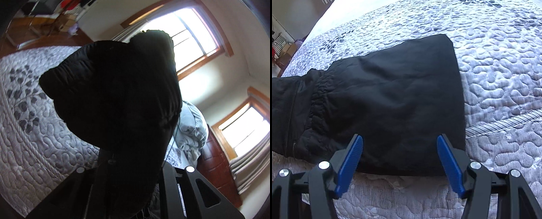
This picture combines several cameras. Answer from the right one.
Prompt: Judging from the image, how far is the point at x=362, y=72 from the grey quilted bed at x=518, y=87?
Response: approx. 26.9 cm

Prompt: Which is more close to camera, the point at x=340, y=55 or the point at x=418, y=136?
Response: the point at x=418, y=136

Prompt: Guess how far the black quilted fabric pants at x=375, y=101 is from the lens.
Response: approx. 19.9 cm

